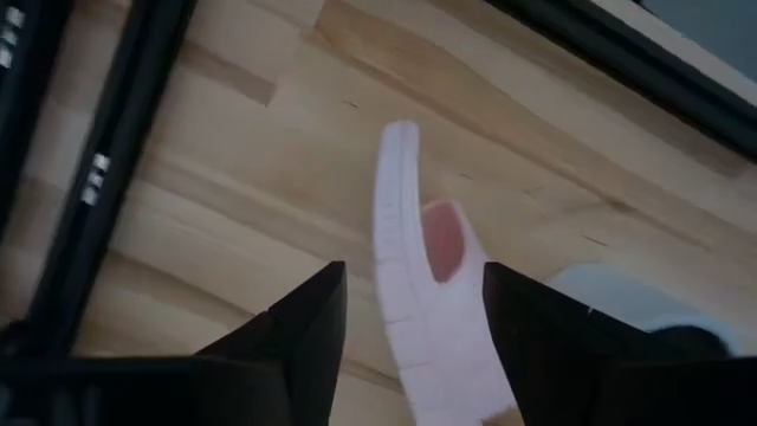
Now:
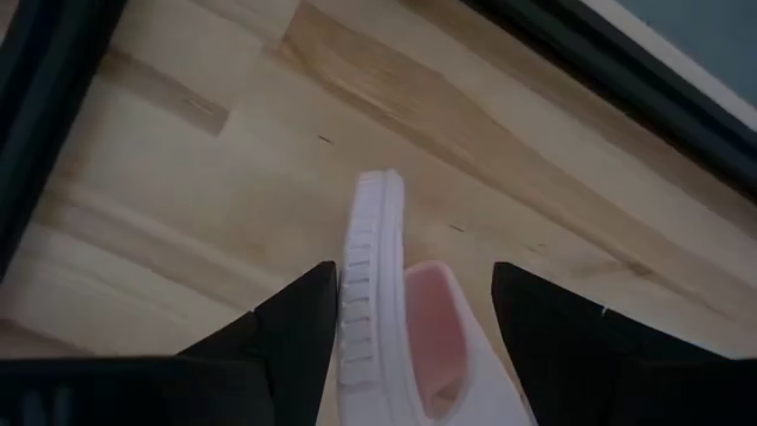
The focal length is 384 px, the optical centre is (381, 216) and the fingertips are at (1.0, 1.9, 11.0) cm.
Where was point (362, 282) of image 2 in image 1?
[388, 206]
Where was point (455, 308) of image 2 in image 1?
[461, 230]
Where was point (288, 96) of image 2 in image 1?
[320, 71]
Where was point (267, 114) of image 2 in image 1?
[305, 86]
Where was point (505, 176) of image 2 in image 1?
[503, 132]
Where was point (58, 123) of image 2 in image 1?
[153, 100]
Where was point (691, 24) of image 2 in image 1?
out of view
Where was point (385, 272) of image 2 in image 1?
[405, 199]
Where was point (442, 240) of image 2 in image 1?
[453, 185]
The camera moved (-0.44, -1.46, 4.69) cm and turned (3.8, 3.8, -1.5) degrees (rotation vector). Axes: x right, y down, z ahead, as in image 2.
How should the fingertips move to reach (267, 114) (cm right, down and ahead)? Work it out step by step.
Same point in image 1: (305, 86)
Lens distortion: small
With the camera's turn undone = (305, 86) rotated by (-3.8, -3.8, 1.5) degrees = (283, 110)
Shift in x = 283 − 267 = 16 px
Pixels from centre = 283 − 381 = -98 px
Depth = (focal length × move right − pixels from centre × move ahead) ÷ shift = (384 × (-0.44) − (-98) × 4.69) ÷ 16 = (-168.96 − (-459.62)) ÷ 16 = 290.66 ÷ 16 = 18.2 cm
Right of the camera = (x − centre x) × depth ÷ focal length = (267 − 381) × 18.2 ÷ 384 = -5.4 cm
Down from the camera = (y − centre y) × depth ÷ focal length = (114 − 216) × 18.2 ÷ 384 = -4.8 cm
Offset = (right, down, depth) − fingertips = (-5.4, -4.8, 18.2) − (1.0, 1.9, 11.0) = (-6.4, -6.7, 7.2) cm
Between the fingers? no
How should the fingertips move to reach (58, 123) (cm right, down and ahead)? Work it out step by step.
Same point in image 1: (153, 100)
Lens distortion: small
With the camera's turn undone = (153, 100) rotated by (-3.8, -3.8, 1.5) degrees = (125, 117)
Shift in x = 125 − 58 = 67 px
Pixels from centre = 125 − 381 = -256 px
Depth = (focal length × move right − pixels from centre × move ahead) ÷ shift = (384 × (-0.44) − (-256) × 4.69) ÷ 67 = (-168.96 − (-1200.64)) ÷ 67 = 1031.68 ÷ 67 = 15.4 cm
Right of the camera ≈ -13.1 cm
Down from the camera ≈ -3.8 cm
Offset = (right, down, depth) − fingertips = (-13.1, -3.8, 15.4) − (1.0, 1.9, 11.0) = (-14.1, -5.7, 4.4) cm
Between the fingers? no
